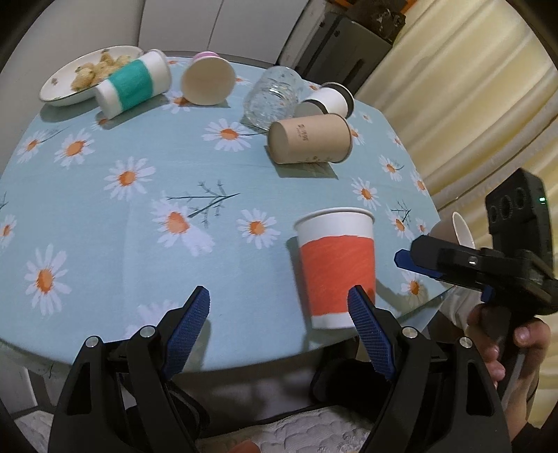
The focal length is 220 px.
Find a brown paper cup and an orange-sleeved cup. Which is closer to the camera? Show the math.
Brown paper cup: pixel (322, 137), depth ≈ 22.3 cm
Orange-sleeved cup: pixel (336, 238), depth ≈ 15.4 cm
Comparison: 15.4 < 22.3
Answer: orange-sleeved cup
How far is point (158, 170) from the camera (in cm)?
18.7
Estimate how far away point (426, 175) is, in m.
0.83
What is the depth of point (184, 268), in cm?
16.3
